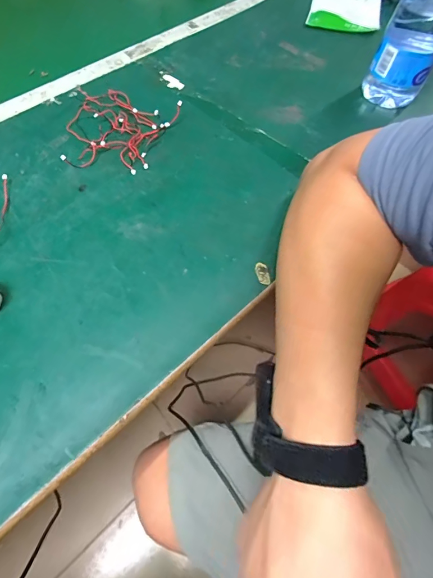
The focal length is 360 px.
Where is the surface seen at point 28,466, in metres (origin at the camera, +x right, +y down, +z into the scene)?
(-0.139, 0.118, 0.285)

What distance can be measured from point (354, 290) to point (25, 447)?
0.885ft

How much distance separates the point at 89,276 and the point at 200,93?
310 millimetres

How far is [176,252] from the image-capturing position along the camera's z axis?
1.169 ft

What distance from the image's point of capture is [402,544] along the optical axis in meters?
0.47

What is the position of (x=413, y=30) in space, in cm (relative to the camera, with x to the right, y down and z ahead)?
(24.3, -32.5, 40.0)

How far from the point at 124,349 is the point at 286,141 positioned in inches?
12.35

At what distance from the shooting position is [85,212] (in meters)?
0.37

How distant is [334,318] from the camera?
28.1cm

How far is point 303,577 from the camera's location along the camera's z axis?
245mm

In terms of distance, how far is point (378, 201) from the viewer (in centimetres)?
28.4

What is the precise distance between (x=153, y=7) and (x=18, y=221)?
0.66 metres

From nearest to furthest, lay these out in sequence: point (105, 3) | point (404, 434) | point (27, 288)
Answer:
point (27, 288) < point (404, 434) < point (105, 3)

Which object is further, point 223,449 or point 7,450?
point 223,449

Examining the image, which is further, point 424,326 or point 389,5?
point 424,326

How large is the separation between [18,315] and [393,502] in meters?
0.44

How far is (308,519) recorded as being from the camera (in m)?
0.26

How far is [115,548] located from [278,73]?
3.367 ft

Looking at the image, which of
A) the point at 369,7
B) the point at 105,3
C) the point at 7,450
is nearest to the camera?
the point at 7,450

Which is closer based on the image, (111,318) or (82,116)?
(111,318)

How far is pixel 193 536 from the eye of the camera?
478mm

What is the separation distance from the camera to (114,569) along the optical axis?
0.92 meters

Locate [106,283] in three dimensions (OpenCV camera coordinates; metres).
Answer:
(-0.107, -0.013, 0.339)
